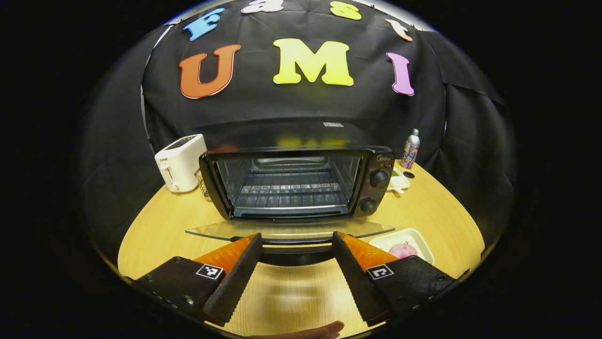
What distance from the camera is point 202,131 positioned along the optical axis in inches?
21.18

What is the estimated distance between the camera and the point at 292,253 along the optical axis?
0.133 m

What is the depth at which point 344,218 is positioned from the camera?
0.934 feet

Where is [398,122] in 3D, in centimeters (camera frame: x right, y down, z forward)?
(49.3, -28.1, 59.1)

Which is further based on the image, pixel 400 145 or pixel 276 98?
pixel 400 145

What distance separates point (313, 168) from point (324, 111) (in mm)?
311

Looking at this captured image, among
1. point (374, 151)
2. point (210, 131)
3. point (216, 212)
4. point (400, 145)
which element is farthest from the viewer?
point (400, 145)

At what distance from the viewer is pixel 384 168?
0.699 feet

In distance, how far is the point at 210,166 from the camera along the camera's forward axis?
21.1 centimetres

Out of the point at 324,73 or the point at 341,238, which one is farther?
the point at 324,73

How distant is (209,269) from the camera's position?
6.2cm

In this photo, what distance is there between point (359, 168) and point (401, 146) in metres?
0.642

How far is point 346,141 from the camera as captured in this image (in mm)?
238

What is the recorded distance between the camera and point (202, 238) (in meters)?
0.249

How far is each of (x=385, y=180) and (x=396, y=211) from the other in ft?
0.563

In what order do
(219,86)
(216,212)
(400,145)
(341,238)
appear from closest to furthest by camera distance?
(341,238), (216,212), (219,86), (400,145)

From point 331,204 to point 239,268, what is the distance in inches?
9.56

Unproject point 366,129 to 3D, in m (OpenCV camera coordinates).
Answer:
(0.306, -0.223, 0.611)

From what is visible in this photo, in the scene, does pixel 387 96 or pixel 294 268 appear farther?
pixel 387 96

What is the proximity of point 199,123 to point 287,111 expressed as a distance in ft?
1.273

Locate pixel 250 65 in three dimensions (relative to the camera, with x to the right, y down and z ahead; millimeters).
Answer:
(-195, -488, 436)

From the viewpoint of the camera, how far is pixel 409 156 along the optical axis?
458mm

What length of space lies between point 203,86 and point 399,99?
2.921 feet
